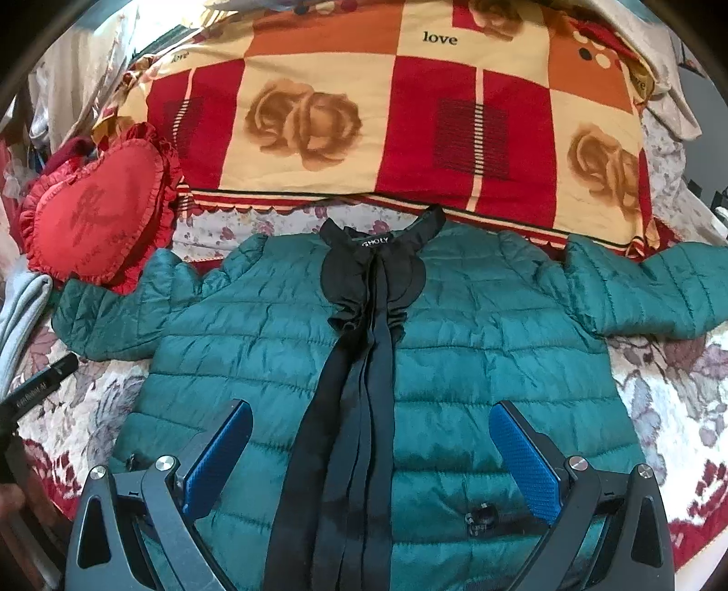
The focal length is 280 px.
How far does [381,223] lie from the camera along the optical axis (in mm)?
397

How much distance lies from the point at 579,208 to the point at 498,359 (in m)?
0.33

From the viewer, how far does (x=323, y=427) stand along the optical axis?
0.17 m

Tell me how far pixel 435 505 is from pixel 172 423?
0.21 metres

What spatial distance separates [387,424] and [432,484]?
0.158 ft

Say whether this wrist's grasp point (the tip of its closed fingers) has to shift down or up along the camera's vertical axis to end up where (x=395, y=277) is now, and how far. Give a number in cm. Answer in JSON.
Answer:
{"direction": "up", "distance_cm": 8.3}

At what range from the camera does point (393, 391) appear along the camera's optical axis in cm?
18.6

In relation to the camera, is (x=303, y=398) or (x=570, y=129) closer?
(x=303, y=398)

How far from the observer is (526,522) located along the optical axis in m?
0.11

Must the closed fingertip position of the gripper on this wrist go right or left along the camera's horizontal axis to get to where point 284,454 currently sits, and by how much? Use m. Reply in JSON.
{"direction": "left", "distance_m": 0.053}

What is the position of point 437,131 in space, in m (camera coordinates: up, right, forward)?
(0.282, 0.104, 0.334)

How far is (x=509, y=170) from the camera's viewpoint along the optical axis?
334 mm

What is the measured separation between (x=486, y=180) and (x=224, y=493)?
0.46m

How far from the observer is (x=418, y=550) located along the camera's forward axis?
4.42 inches

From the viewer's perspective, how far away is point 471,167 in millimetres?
340

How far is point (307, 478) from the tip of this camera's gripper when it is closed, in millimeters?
66

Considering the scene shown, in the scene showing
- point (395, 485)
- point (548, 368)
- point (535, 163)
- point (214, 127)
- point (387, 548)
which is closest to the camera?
point (387, 548)

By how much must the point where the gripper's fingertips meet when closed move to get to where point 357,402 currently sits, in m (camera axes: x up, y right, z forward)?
(-0.017, -0.007, 0.052)

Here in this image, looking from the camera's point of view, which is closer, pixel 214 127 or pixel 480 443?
pixel 480 443

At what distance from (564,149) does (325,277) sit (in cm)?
43.0

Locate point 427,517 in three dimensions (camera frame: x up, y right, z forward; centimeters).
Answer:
(-10.7, 3.3, 12.4)

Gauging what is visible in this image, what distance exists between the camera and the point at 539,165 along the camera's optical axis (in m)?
0.32

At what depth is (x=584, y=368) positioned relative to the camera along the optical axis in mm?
175

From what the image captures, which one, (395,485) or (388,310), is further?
(388,310)

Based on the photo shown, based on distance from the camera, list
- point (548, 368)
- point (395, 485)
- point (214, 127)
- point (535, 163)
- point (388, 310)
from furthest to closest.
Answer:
point (214, 127) > point (535, 163) > point (388, 310) > point (548, 368) > point (395, 485)

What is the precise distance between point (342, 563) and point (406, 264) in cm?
28.5

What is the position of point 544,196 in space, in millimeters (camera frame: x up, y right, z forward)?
(192, 272, 333)
